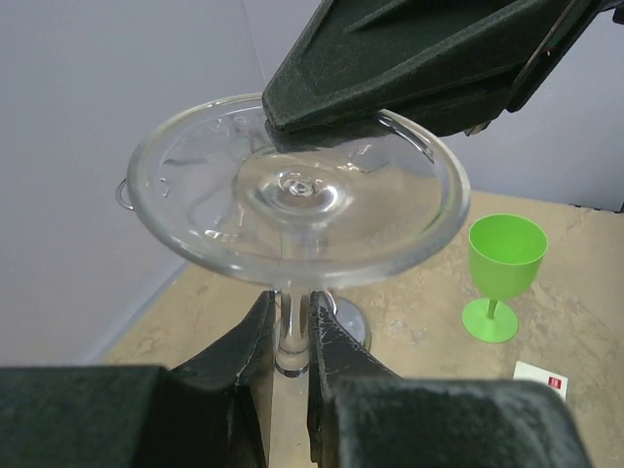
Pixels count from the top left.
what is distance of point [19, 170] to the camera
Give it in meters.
~0.496 m
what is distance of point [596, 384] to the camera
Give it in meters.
~0.455 m
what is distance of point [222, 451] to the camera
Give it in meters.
~0.057 m
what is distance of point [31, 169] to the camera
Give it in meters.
~0.508 m
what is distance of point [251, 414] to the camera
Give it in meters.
~0.073 m
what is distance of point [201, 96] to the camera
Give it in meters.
~0.731 m
